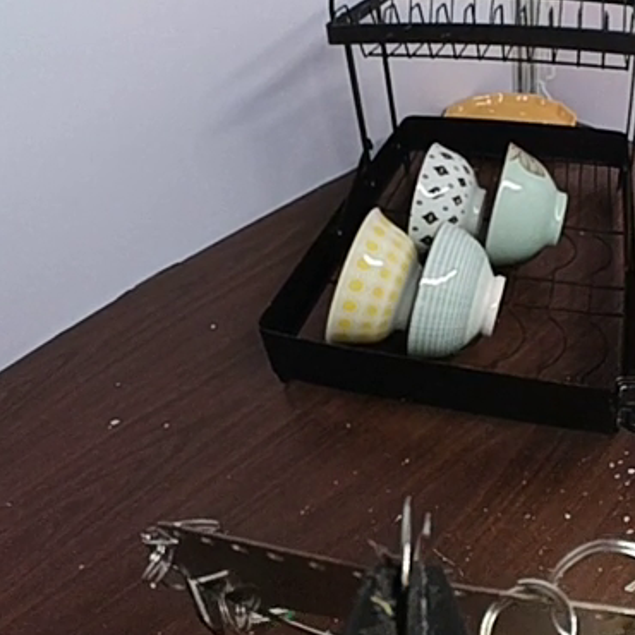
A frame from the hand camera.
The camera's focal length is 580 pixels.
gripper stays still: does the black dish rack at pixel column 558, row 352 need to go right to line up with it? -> no
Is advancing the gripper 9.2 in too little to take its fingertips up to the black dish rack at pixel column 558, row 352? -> yes
